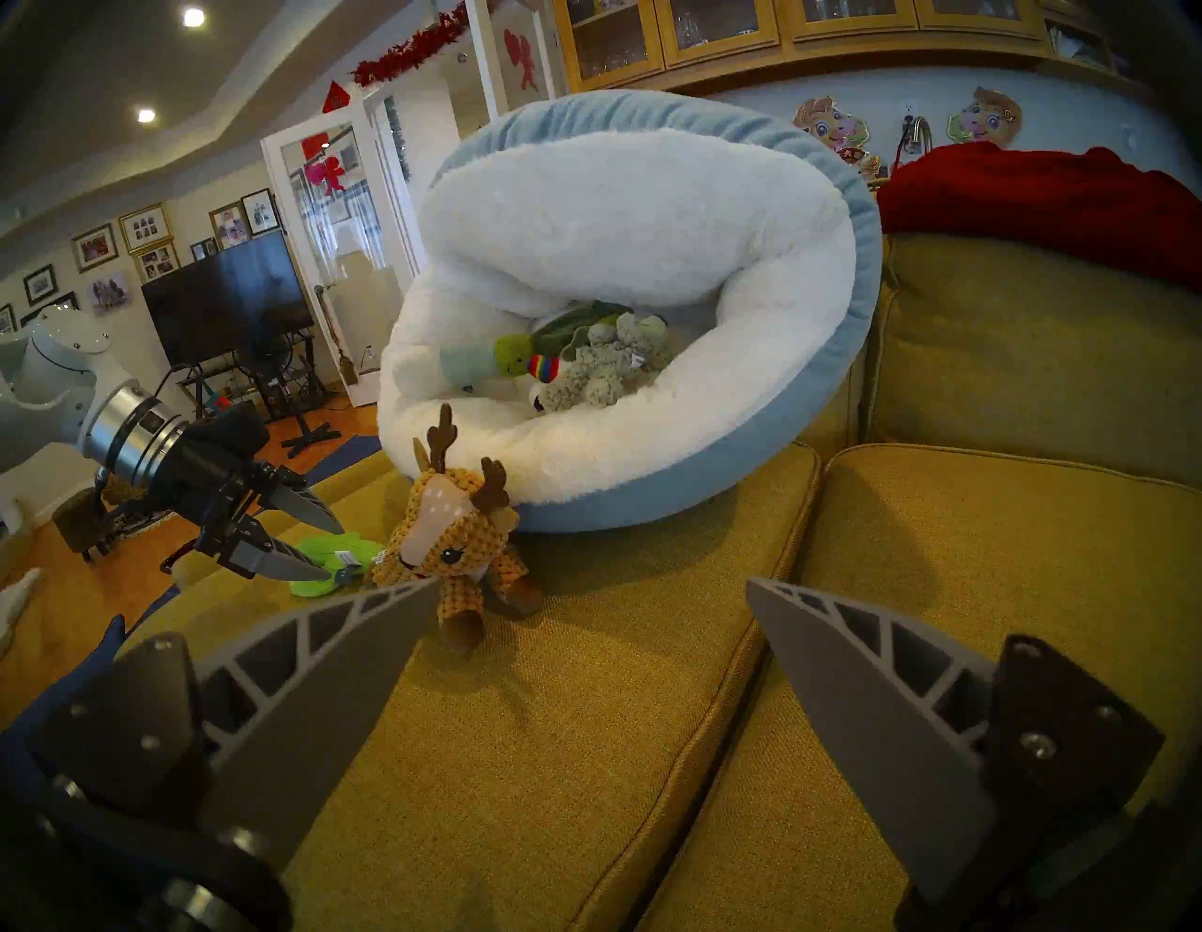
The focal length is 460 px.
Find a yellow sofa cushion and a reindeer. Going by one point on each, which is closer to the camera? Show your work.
Yellow sofa cushion: pixel (523, 781), depth ≈ 23.5 cm
Reindeer: pixel (452, 535), depth ≈ 27.9 cm
Comparison: 23.5 < 27.9
Closer: yellow sofa cushion
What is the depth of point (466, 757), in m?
0.25
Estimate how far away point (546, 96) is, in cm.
177.3
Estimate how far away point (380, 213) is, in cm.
287.5
